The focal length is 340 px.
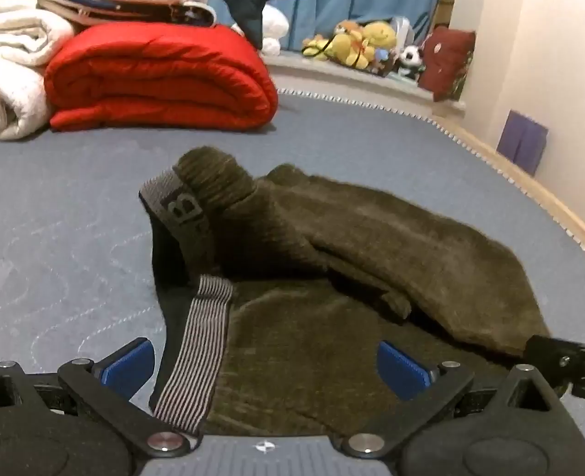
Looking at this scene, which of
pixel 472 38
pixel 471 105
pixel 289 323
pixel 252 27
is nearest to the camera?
pixel 289 323

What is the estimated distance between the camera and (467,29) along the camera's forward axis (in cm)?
121.8

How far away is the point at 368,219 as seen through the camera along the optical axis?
0.449 metres

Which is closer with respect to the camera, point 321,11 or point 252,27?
point 252,27

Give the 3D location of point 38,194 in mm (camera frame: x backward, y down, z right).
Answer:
(-505, -87, -464)

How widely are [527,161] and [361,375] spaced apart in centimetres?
136.5

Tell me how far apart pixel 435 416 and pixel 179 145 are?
755 millimetres

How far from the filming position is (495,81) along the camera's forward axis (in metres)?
1.332

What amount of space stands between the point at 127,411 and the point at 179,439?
0.052 feet

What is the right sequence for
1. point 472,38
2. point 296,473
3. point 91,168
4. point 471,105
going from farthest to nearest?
point 471,105, point 472,38, point 91,168, point 296,473

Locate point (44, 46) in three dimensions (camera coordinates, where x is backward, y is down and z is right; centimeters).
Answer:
(-57.2, -47.8, -58.1)

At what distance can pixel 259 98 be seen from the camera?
2.426ft

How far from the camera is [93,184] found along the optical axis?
552 millimetres

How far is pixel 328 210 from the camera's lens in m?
0.463

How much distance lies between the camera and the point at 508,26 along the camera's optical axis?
1.170 metres

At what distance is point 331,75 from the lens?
4.130 ft

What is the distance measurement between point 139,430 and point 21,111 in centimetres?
85.5

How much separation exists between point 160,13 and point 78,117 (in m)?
0.326

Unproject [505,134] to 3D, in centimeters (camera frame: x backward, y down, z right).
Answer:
(-121.8, -45.1, 91.5)

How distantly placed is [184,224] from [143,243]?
0.174 m

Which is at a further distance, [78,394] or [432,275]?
[432,275]

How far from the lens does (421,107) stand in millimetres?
1401

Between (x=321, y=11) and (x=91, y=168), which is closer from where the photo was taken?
(x=91, y=168)
